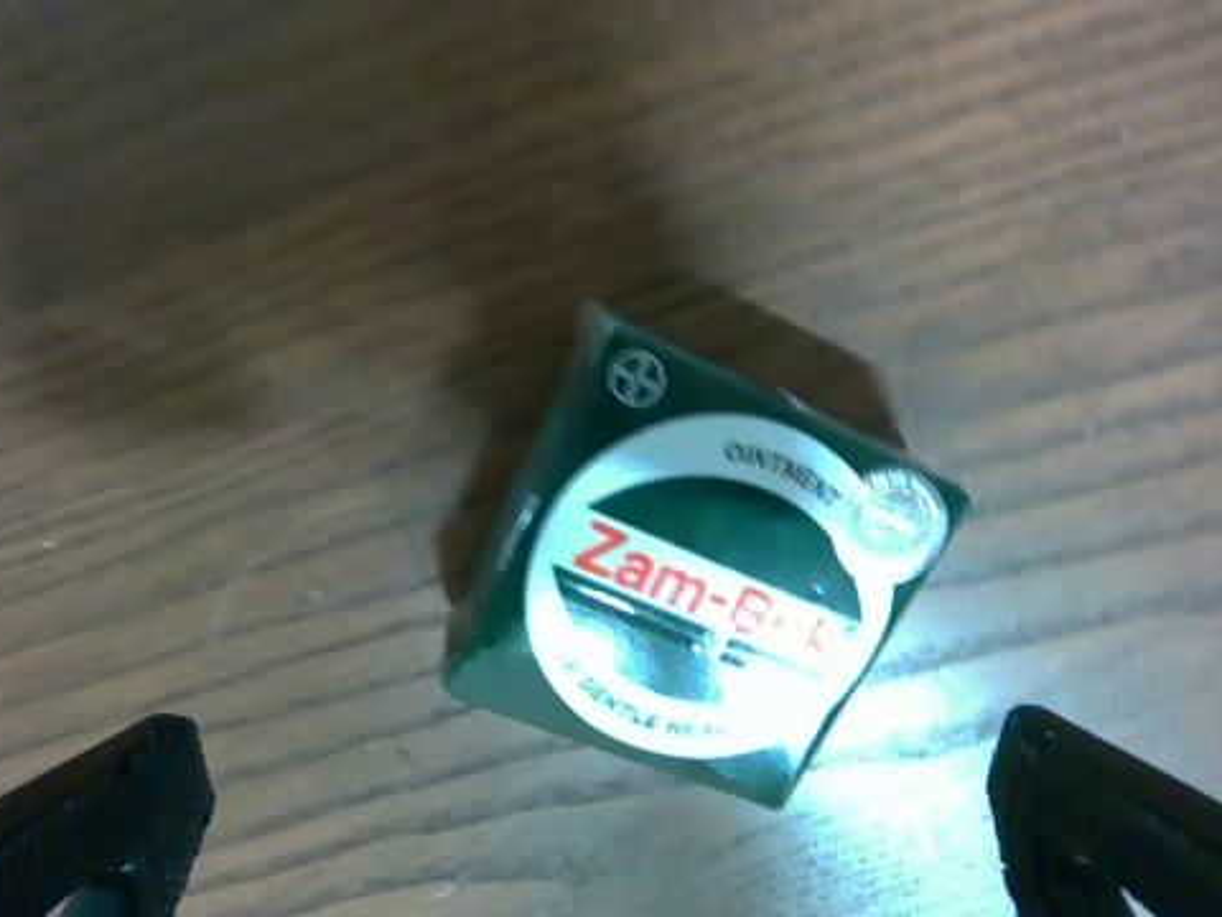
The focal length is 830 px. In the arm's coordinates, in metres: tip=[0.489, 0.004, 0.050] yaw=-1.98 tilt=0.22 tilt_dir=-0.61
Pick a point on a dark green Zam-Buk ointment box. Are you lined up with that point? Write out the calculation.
Dark green Zam-Buk ointment box: pixel (721, 533)
Going straight down, the gripper lands at: (565, 635)
Offset right in the image ≈ 0.023 m
Offset up in the image ≈ 0.017 m
Image right, in the arm's axes = (cos(yaw), sin(yaw)) = (cos(-1.98), sin(-1.98)) = (-0.398, -0.917)
Image up, in the arm's axes = (-sin(yaw), cos(yaw)) = (0.917, -0.398)
Move = offset right * image right + offset up * image up = 0.023 * (-0.398, -0.917) + 0.017 * (0.917, -0.398) = (0.006, -0.028) m
Goal = tip + move = (0.489, 0.004) + (0.006, -0.028) = (0.495, -0.024) m
Distance to move = sqrt(0.006^2 + (-0.028)^2) = 0.029 m
Lined up (within 0.02 m)? 0.029 >= 0.02, so no
